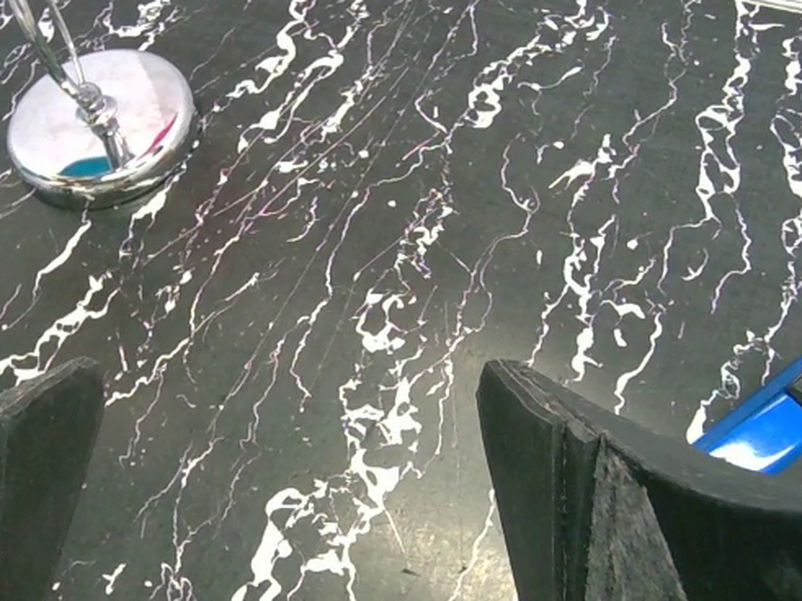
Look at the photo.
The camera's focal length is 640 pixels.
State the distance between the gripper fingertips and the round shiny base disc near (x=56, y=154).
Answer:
Estimated at 38.1cm.
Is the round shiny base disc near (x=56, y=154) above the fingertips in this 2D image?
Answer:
Yes.
